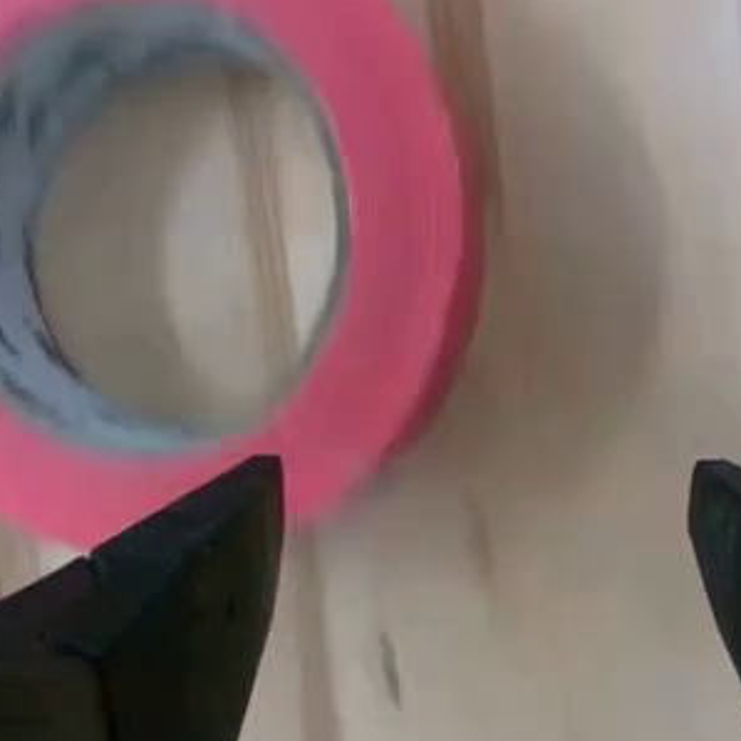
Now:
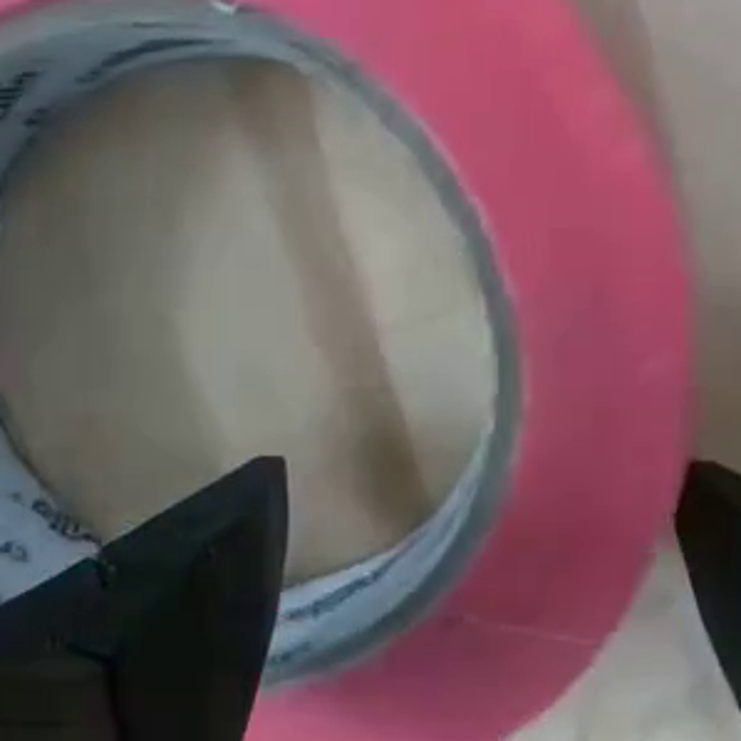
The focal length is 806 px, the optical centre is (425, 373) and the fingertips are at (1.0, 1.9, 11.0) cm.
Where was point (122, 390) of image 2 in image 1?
[119, 275]
